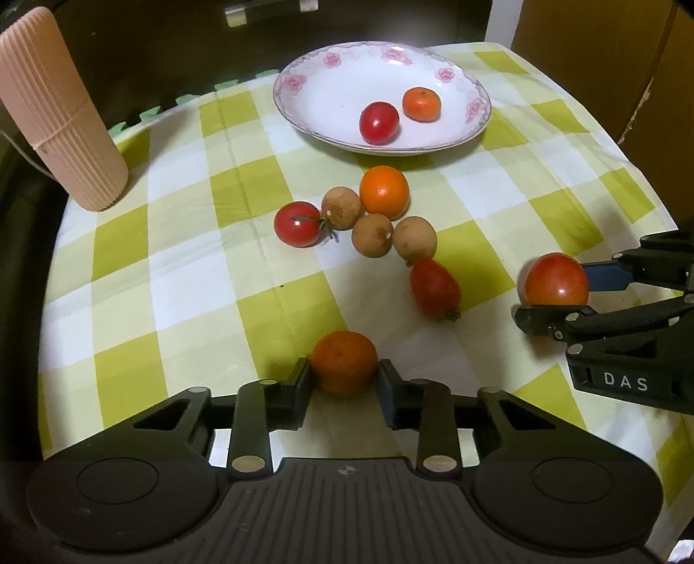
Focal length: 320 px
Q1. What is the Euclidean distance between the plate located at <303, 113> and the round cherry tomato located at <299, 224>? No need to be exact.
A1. 119 mm

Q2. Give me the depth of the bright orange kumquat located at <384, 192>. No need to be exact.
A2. 189 mm

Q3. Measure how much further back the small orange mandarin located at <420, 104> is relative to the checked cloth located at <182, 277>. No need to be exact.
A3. 35 mm

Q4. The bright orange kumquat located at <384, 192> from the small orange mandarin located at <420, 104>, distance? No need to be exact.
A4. 104 mm

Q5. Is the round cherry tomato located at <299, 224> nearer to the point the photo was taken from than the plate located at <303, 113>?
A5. yes

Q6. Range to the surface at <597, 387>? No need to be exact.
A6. 97 mm

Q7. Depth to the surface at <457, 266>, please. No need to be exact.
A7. 195 mm

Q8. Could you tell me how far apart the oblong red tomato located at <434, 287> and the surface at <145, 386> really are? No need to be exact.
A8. 174 mm

